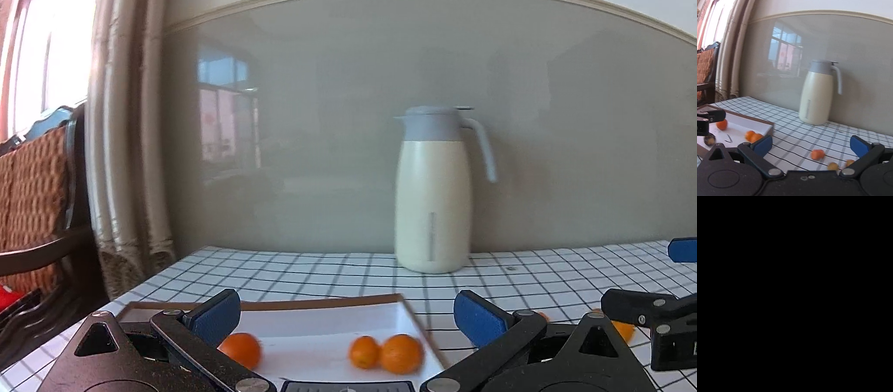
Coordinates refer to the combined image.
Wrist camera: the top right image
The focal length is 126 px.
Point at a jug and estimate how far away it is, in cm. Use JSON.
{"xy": [816, 95], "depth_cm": 48.7}
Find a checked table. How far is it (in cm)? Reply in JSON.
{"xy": [798, 140], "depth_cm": 39.2}
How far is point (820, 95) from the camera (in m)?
0.488
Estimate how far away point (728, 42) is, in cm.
59.8
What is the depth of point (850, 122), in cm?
57.7
